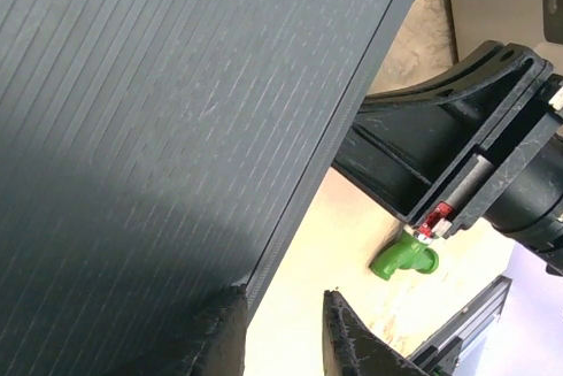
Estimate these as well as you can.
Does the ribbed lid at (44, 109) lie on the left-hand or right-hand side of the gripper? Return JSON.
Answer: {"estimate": "left"}
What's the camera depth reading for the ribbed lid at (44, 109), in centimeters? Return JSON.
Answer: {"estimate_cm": 8.8}
